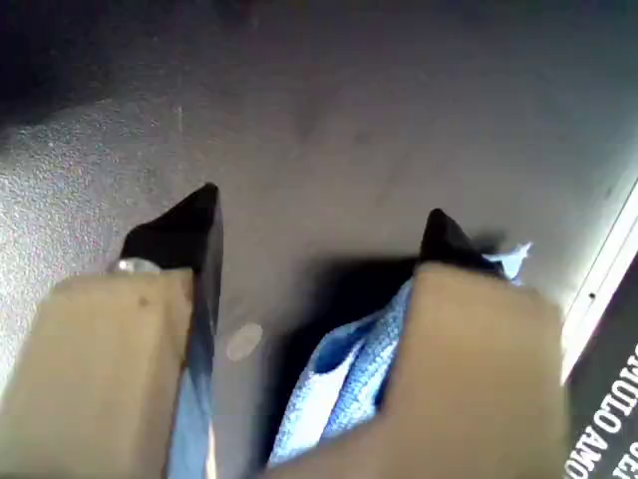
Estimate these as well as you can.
The picture puts the spot at pixel (585, 433) at a depth of 59.9 cm.
By my estimate, the spot at pixel (196, 53) is 9.7 cm from the camera.
Going straight from the spot at pixel (27, 284) to the spot at pixel (46, 118) covers 3.2 cm.
By my estimate, the spot at pixel (166, 141) is 10.2 cm from the camera.
The camera's distance to the spot at pixel (150, 77) comes out to 9.4 cm.
distance from the spot at pixel (585, 433) to the spot at pixel (196, 53) is roughly 66.2 cm
The camera sees the spot at pixel (248, 21) at a depth of 10.0 cm.
